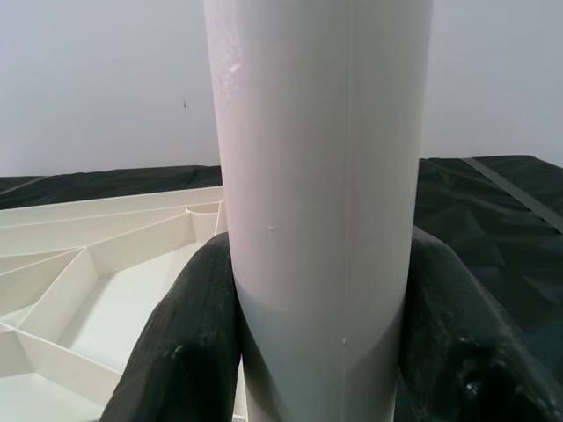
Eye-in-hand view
- point (171, 330) z distance from camera: 58 mm.
- camera-nearest of point (55, 384) and point (311, 326): Point (311, 326).
- viewer distance to point (90, 256): 287 mm.
- depth order point (108, 381) vs point (326, 385) - farther: Point (108, 381).
- point (405, 245) camera depth: 64 mm.
